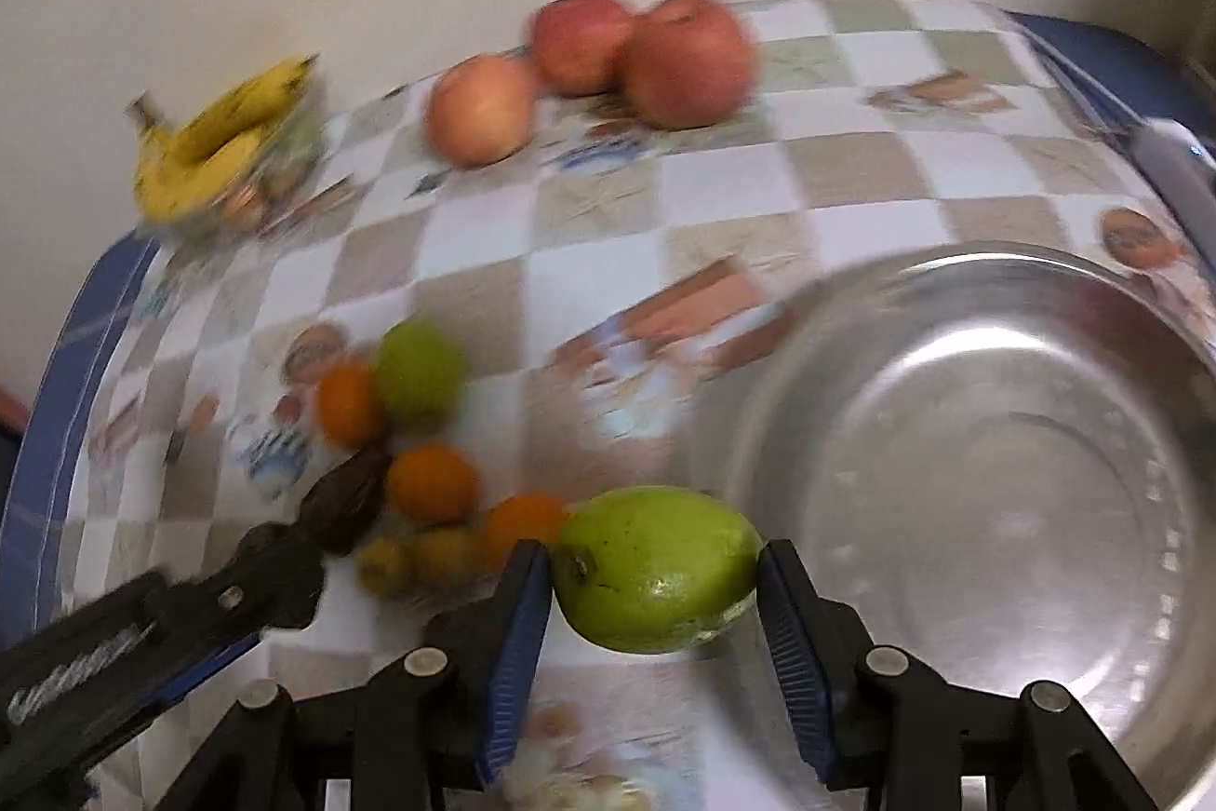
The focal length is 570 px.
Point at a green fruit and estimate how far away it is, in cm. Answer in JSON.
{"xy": [653, 568], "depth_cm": 10.9}
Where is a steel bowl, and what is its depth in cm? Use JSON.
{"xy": [995, 455], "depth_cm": 18.9}
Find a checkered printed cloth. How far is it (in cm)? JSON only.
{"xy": [835, 173], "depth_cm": 25.3}
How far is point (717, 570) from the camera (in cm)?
11.2
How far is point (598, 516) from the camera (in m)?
0.117
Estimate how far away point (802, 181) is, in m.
0.255
